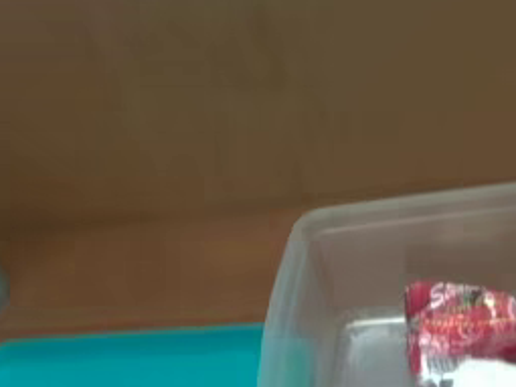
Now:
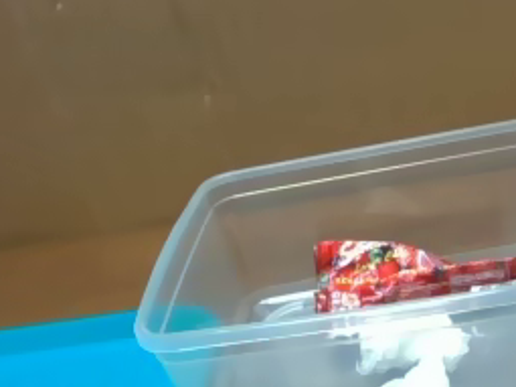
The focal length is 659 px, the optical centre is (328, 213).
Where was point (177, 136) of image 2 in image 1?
[255, 131]
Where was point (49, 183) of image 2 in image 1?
[129, 169]
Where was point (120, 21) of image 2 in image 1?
[201, 18]
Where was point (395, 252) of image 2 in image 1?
[486, 298]
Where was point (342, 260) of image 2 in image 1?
[433, 302]
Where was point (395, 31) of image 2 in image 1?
[486, 36]
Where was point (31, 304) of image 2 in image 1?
[119, 298]
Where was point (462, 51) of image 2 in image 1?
out of view
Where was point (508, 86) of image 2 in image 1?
out of view
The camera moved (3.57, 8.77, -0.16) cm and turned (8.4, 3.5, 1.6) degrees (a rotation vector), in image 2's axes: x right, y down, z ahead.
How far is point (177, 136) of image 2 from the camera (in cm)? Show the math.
In image 1: (255, 131)
Lens distortion: small
Corrected for the turn = (255, 131) rotated by (-8.4, -3.5, -1.6) degrees = (214, 230)
Disparity in y = 230 - 136 = 94 px
Pixels from centre = 230 - 213 = 17 px
Depth = (focal length * move down - pixels from centre * move ahead) / disparity = (659 * 8.77 - 17 * (-0.16)) / 94 = (5779.43 - (-2.72)) / 94 = 5782.15 / 94 = 61.5 cm
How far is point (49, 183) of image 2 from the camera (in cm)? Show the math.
In image 1: (129, 169)
Lens distortion: small
Corrected for the turn = (129, 169) rotated by (-8.4, -3.5, -1.6) degrees = (84, 272)
Disparity in y = 272 - 183 = 89 px
Pixels from centre = 272 - 213 = 59 px
Depth = (focal length * move down - pixels from centre * move ahead) / disparity = (659 * 8.77 - 59 * (-0.16)) / 89 = (5779.43 - (-9.44)) / 89 = 5788.87 / 89 = 65.0 cm
